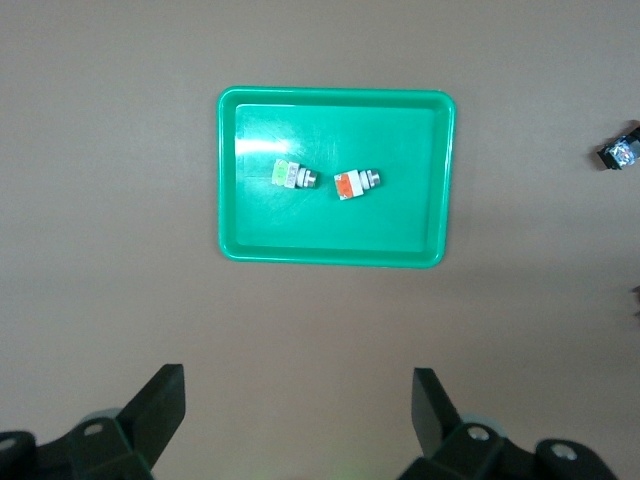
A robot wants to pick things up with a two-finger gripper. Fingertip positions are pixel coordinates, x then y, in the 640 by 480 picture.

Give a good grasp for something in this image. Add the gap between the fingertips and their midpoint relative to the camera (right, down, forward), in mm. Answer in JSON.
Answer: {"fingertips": [[292, 194], [299, 156]], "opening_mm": 56, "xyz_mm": [-41, -102, 580]}

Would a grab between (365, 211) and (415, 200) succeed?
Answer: No

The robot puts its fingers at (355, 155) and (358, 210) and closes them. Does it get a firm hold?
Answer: Yes

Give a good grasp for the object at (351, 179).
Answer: [[352, 163], [362, 200]]

